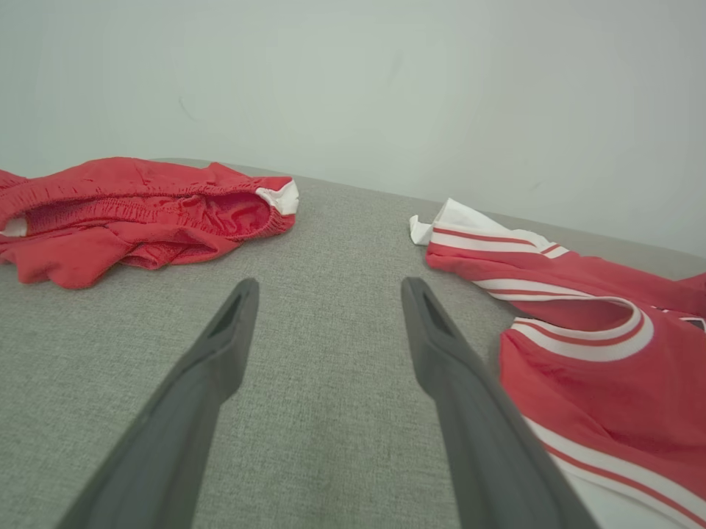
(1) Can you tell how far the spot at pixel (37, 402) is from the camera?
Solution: The spot at pixel (37, 402) lies at roughly 162 mm from the camera.
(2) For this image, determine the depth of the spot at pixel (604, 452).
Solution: Along the camera's viewing axis, the spot at pixel (604, 452) is 185 mm out.
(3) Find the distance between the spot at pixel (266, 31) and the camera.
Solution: The spot at pixel (266, 31) lies at roughly 513 mm from the camera.
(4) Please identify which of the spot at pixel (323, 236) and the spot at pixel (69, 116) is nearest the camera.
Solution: Checking the spot at pixel (323, 236) against the spot at pixel (69, 116), the one with less depth is the spot at pixel (323, 236).
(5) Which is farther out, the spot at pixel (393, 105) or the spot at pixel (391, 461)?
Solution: From the camera's viewpoint, the farther of the spot at pixel (393, 105) and the spot at pixel (391, 461) is the spot at pixel (393, 105).
